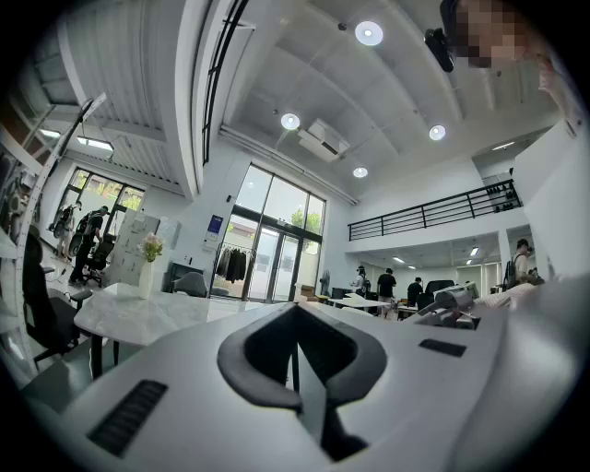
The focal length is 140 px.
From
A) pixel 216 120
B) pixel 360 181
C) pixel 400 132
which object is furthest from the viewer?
pixel 360 181

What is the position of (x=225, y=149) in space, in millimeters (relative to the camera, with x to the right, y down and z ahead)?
(-2260, -2815, 3863)

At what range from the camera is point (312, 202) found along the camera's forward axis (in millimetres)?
5703

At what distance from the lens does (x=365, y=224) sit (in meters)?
5.40

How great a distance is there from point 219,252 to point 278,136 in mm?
4558

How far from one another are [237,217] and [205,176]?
153.1 centimetres

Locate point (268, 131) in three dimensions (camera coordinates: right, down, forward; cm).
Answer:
(-95.7, -386.6, 440.7)

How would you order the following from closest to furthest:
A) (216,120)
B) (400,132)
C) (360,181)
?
(216,120), (400,132), (360,181)

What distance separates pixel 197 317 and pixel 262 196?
4392mm

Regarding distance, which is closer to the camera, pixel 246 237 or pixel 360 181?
pixel 246 237

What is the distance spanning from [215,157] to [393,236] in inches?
249.93

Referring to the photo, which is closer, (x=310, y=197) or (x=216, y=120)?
(x=216, y=120)

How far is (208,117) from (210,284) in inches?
152.40

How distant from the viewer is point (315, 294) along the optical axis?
15.782 ft

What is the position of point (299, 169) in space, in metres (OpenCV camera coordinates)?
(0.163, -2.439, 4.804)

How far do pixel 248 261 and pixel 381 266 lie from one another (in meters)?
6.56

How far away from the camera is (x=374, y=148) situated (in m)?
4.38

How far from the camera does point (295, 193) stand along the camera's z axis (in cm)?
535.1

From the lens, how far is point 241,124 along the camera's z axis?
13.221ft

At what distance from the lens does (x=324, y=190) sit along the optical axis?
223.93 inches

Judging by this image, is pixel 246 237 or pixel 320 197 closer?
pixel 246 237

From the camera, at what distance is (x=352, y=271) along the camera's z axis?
5.71 m

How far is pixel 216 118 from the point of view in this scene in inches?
108.64
